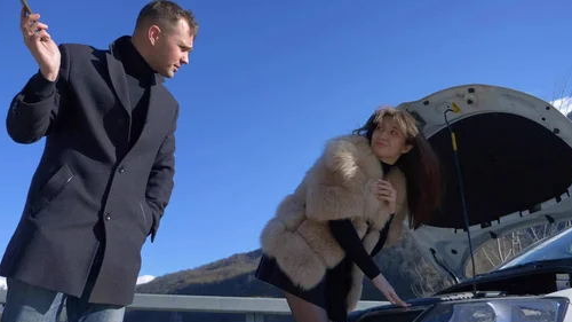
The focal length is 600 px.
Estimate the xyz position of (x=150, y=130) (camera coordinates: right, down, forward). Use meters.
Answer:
(-0.57, -0.13, 2.52)

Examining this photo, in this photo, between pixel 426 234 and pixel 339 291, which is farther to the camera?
pixel 426 234

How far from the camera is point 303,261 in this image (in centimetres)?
291

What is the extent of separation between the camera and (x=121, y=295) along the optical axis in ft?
7.54

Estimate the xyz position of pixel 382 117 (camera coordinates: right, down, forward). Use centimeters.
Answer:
(52, -23, 321)

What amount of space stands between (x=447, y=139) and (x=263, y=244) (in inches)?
62.3

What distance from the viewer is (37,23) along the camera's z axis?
81.8 inches

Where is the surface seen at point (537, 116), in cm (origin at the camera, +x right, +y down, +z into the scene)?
(144, -26, 339)

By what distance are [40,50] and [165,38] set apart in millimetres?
601

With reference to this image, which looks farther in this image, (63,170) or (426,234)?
(426,234)

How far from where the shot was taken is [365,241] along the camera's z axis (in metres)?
3.07

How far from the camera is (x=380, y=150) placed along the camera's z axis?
3.15 meters

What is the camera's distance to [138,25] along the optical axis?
103 inches

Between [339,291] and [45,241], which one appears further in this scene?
[339,291]

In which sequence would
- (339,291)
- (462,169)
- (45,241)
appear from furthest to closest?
(462,169) → (339,291) → (45,241)

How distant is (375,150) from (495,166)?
135 cm

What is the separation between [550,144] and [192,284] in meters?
43.0

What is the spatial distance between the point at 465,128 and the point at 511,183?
0.64 meters

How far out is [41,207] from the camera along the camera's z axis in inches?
85.4

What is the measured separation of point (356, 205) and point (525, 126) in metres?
1.38

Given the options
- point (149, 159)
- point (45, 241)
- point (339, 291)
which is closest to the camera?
point (45, 241)

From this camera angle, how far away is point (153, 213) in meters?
2.52

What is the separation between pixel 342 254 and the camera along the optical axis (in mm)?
2981
